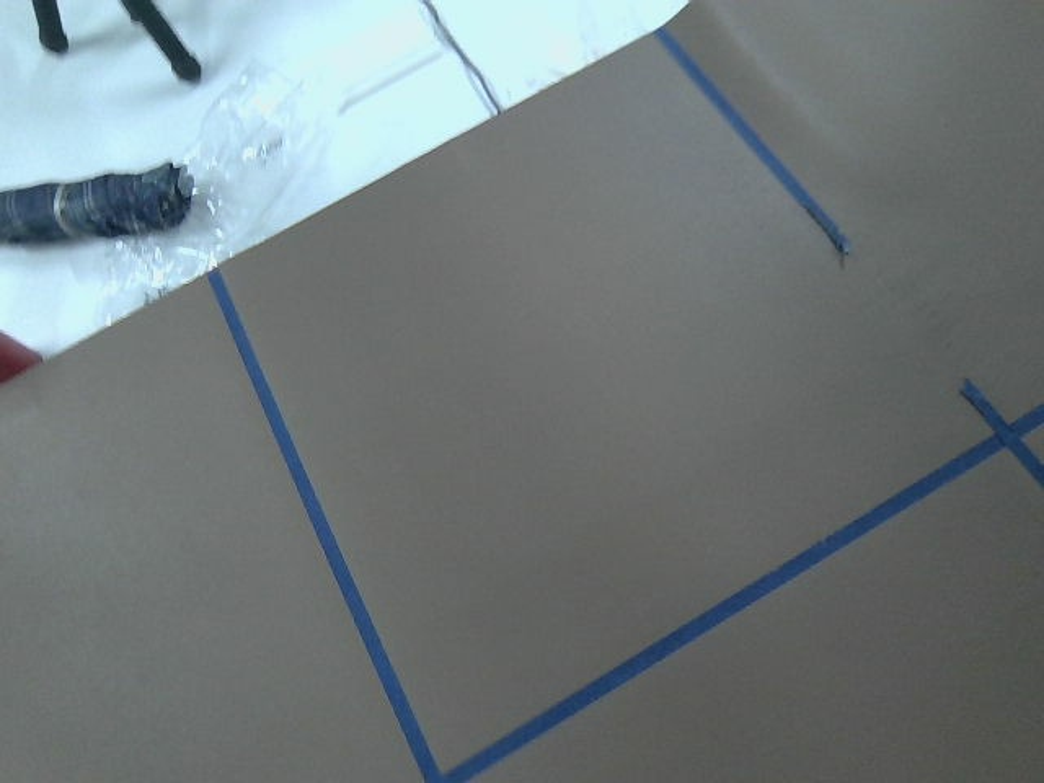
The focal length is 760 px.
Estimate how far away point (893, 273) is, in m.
0.516
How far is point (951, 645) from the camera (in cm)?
43.0
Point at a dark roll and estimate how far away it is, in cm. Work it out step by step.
Pixel: (90, 203)
Opposite edges: (91, 178), (101, 236)
Size in the image = √((101 − 91)² + (236 − 178)²) = 59 px
True size ≈ 5.5 cm
Depth = focal length × true size / size in the image = 760 × 5.5 / 59 = 70.8 cm
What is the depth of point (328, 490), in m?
0.511
